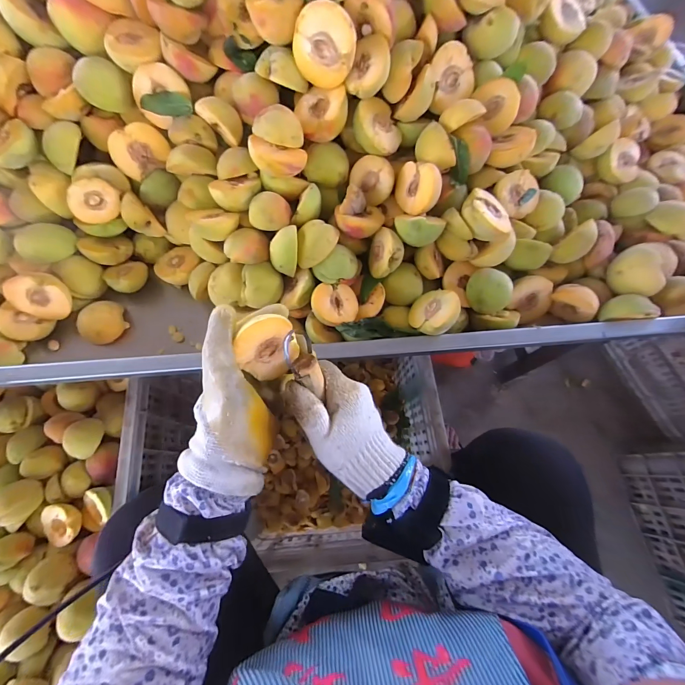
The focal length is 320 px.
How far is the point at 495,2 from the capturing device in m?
0.378

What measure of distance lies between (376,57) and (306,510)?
2.242 feet

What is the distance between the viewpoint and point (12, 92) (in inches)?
15.23

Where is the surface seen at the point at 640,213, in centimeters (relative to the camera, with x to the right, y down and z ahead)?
(42.9, -18.5, 46.3)

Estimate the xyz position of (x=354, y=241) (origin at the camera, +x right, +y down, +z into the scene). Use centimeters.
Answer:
(1.5, -12.9, 41.0)

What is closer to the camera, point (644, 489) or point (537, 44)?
point (537, 44)

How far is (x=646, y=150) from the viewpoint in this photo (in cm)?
53.5

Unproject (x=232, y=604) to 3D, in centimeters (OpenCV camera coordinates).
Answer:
(-12.4, 29.5, 36.2)

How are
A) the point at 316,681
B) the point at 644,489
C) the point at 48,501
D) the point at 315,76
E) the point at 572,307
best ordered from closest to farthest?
the point at 316,681
the point at 315,76
the point at 572,307
the point at 48,501
the point at 644,489

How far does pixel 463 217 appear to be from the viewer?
0.384m

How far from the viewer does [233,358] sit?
10.18 inches

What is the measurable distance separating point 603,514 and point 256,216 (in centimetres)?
107.5

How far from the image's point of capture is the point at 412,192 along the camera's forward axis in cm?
39.7

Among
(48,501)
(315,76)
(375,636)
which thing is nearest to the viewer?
(375,636)

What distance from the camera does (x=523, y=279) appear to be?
1.447ft

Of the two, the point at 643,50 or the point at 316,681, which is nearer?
the point at 316,681

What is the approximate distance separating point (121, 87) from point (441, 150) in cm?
39.4

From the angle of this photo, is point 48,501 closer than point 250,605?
No

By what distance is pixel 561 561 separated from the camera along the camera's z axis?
0.856ft

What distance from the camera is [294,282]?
413 millimetres

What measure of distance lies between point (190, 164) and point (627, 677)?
60.7cm

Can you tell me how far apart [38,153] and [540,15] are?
693 mm

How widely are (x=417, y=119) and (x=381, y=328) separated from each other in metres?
0.264
